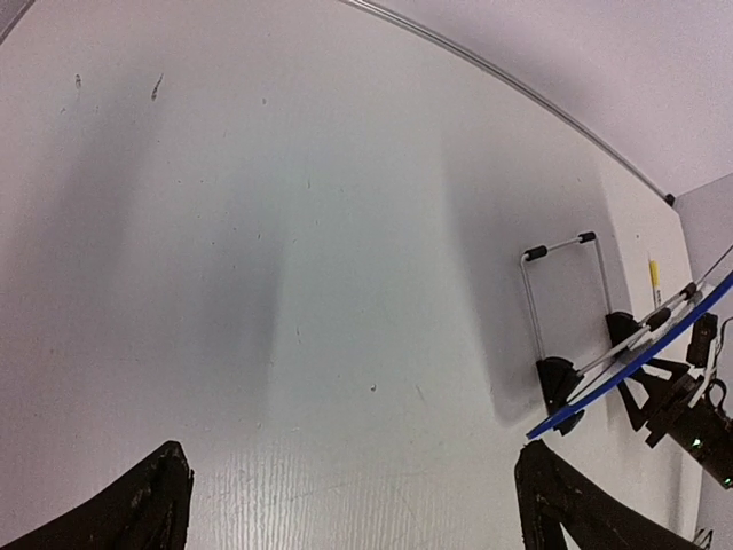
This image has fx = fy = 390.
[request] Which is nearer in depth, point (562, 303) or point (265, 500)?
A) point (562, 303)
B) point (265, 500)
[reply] B)
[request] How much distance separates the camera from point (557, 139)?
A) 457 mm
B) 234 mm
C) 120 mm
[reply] A)
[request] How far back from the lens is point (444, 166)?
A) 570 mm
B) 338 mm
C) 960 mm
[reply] B)
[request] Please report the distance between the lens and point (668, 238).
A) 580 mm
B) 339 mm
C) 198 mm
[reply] A)
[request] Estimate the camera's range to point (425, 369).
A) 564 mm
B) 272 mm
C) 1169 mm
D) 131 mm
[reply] B)
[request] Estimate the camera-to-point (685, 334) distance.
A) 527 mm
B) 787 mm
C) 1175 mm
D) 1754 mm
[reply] A)
